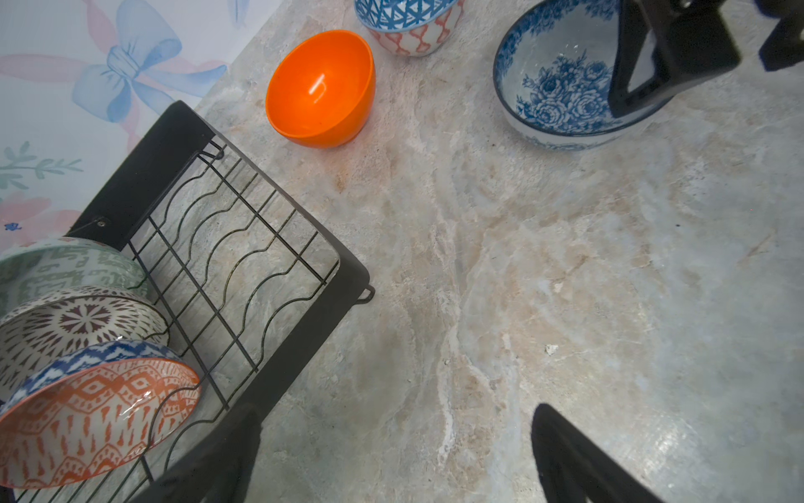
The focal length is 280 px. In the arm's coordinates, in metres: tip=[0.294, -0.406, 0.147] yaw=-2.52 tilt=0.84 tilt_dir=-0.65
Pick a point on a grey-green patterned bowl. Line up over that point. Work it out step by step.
Grey-green patterned bowl: pixel (76, 263)
Going straight down, the gripper lands at: (446, 387)
Offset right in the picture ~ -0.308 m
Offset up in the picture ~ 0.096 m
Picture right, in the arm's axes = (cos(yaw), sin(yaw)) = (cos(-2.52), sin(-2.52)) = (-0.813, -0.582)
Picture up, in the arm's axes = (-sin(yaw), cos(yaw)) = (0.582, -0.813)
Move = offset right * picture right + offset up * picture up = -0.308 * (-0.813, -0.582) + 0.096 * (0.582, -0.813) = (0.306, 0.101) m
Goal = tip + move = (0.294, -0.406) + (0.306, 0.101) = (0.600, -0.305) m
Distance to move = sqrt(0.306**2 + 0.101**2) = 0.322 m
Already lined up (within 0.02 m)? 0.322 >= 0.02, so no
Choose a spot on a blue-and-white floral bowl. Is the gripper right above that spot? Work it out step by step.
Blue-and-white floral bowl: pixel (557, 53)
Going straight down, the gripper lands at: (446, 387)
Offset right in the picture ~ 0.112 m
Offset up in the picture ~ 0.247 m
Picture right, in the arm's axes = (cos(yaw), sin(yaw)) = (cos(-2.52), sin(-2.52)) = (-0.813, -0.582)
Picture up, in the arm's axes = (-sin(yaw), cos(yaw)) = (0.582, -0.813)
Move = offset right * picture right + offset up * picture up = 0.112 * (-0.813, -0.582) + 0.247 * (0.582, -0.813) = (0.053, -0.266) m
Goal = tip + move = (0.294, -0.406) + (0.053, -0.266) = (0.347, -0.672) m
Distance to move = sqrt(0.053**2 + (-0.266)**2) = 0.271 m
Lined up (within 0.02 m)? 0.271 >= 0.02, so no
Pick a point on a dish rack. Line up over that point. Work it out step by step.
Dish rack: pixel (258, 281)
Going straight down, the gripper lands at: (446, 387)
Offset right in the picture ~ -0.189 m
Offset up in the picture ~ 0.092 m
Picture right, in the arm's axes = (cos(yaw), sin(yaw)) = (cos(-2.52), sin(-2.52)) = (-0.813, -0.582)
Picture up, in the arm's axes = (-sin(yaw), cos(yaw)) = (0.582, -0.813)
Move = offset right * picture right + offset up * picture up = -0.189 * (-0.813, -0.582) + 0.092 * (0.582, -0.813) = (0.207, 0.035) m
Goal = tip + move = (0.294, -0.406) + (0.207, 0.035) = (0.501, -0.371) m
Distance to move = sqrt(0.207**2 + 0.035**2) = 0.210 m
Already lined up (within 0.02 m)? 0.210 >= 0.02, so no
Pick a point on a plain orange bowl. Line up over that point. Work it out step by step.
Plain orange bowl: pixel (319, 98)
Going straight down, the gripper lands at: (446, 387)
Offset right in the picture ~ -0.110 m
Offset up in the picture ~ 0.259 m
Picture right, in the arm's axes = (cos(yaw), sin(yaw)) = (cos(-2.52), sin(-2.52)) = (-0.813, -0.582)
Picture up, in the arm's axes = (-sin(yaw), cos(yaw)) = (0.582, -0.813)
Move = offset right * picture right + offset up * picture up = -0.110 * (-0.813, -0.582) + 0.259 * (0.582, -0.813) = (0.240, -0.147) m
Goal = tip + move = (0.294, -0.406) + (0.240, -0.147) = (0.534, -0.553) m
Distance to move = sqrt(0.240**2 + (-0.147)**2) = 0.281 m
Already lined up (within 0.02 m)? 0.281 >= 0.02, so no
